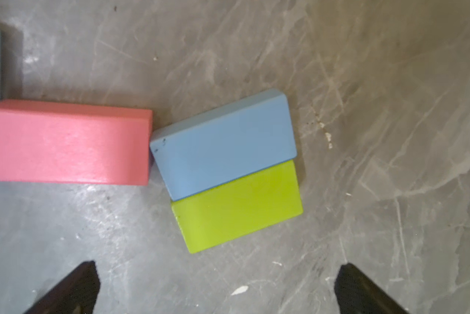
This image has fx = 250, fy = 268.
How much does the wrist need to advance for the fingertips to be even with the loose pink block at x=66, y=143?
Answer:
In the pointing direction, the distance still to close between the jaws and the loose pink block at x=66, y=143 is 2.6 cm.
How far would the fingers have to move in a straight line to touch the light blue block at x=224, y=143?
Answer:
Measured from the fingertips, the light blue block at x=224, y=143 is 4.9 cm away.
Sideways, where's the loose pink block at x=66, y=143 compared to the fingertips?
Answer:
Centering the tool tip on the loose pink block at x=66, y=143 calls for a sideways translation of 5.9 cm to the left.
gripper to the green block at x=240, y=213 move?? left right up down fwd back
Answer:
To land the fingertips on the green block at x=240, y=213, translate the gripper 1.4 cm to the right, 0.2 cm up and 3.0 cm forward.
